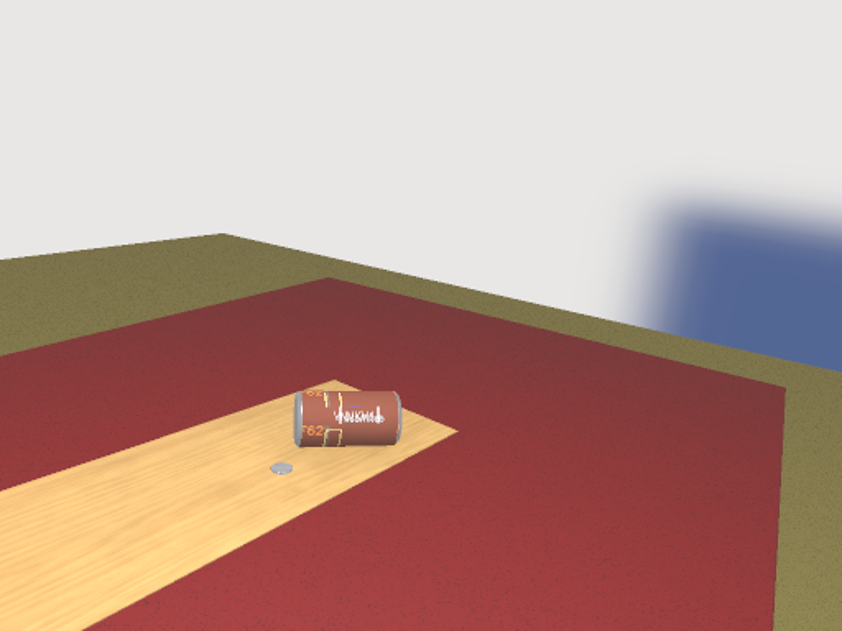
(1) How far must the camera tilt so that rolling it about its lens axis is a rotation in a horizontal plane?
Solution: ~74°.
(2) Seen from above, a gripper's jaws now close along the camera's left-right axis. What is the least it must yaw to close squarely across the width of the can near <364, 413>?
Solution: ~74°.
